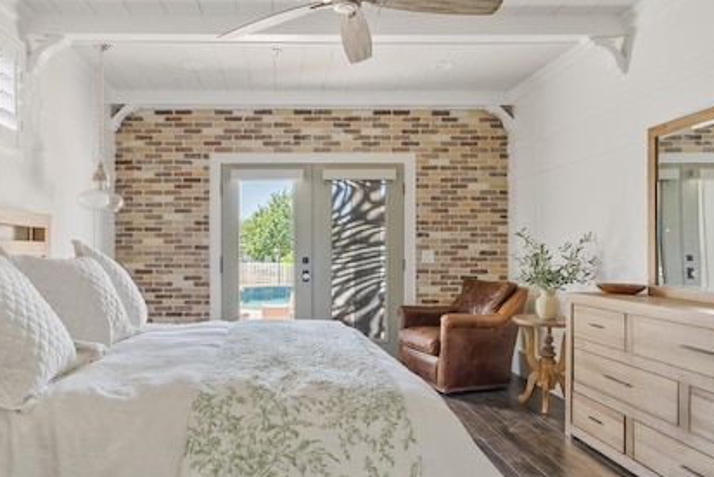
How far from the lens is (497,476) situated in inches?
57.4

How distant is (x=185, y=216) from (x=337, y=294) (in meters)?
1.60

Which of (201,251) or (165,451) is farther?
(201,251)

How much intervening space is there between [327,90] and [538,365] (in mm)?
2963

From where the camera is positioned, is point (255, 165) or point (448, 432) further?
point (255, 165)

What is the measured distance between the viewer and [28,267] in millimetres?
2096

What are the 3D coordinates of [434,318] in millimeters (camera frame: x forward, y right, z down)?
(4801, 672, 710)

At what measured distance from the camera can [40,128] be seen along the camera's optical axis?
3.41 m

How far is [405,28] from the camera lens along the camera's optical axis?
3.44m

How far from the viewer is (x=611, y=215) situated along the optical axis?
12.5 feet

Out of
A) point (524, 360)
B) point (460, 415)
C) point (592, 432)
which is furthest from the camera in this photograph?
point (524, 360)

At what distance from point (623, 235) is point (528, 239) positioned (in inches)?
42.2

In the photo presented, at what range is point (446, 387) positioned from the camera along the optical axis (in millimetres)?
4165

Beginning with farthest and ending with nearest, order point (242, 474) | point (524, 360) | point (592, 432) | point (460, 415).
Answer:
point (524, 360)
point (460, 415)
point (592, 432)
point (242, 474)

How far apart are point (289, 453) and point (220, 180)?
158 inches

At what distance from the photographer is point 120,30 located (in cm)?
334

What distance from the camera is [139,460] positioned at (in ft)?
4.39

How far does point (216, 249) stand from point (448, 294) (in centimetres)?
224

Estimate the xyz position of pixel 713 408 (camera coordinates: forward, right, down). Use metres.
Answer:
(2.27, 1.44, 0.70)

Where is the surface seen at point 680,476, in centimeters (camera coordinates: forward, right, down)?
(242, 140, 104)

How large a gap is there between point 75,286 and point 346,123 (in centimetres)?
347

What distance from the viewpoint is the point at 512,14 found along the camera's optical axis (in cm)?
353
